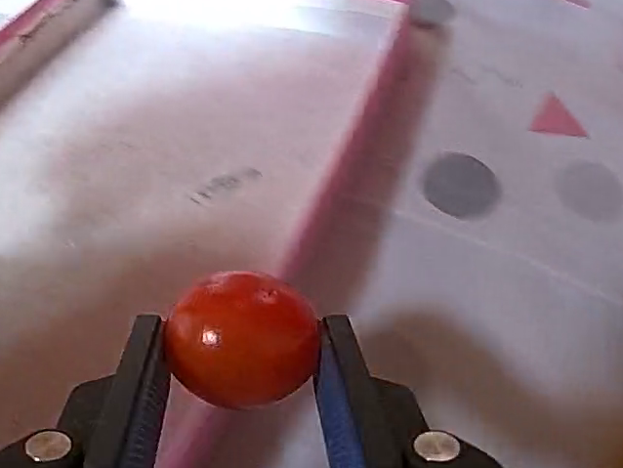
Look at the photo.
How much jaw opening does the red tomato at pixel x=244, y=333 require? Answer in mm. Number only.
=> 30
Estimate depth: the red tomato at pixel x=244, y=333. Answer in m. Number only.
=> 0.110
